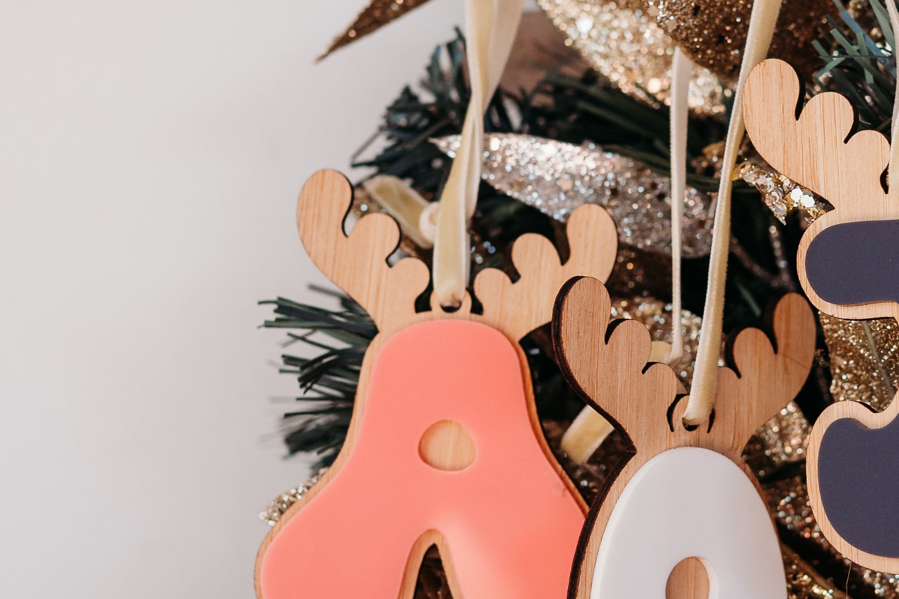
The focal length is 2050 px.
length the wooden reindeer antler at [660, 384] please
[mm] Leave out the unit. 47
What's the 3D distance the wooden reindeer antler at [660, 384] to the hanging ornament string at [727, 170], in mm? Leave out the unit. 46
Looking at this photo, what's the depth of the hanging ornament string at [727, 170], in mm? Leave out the unit. 421
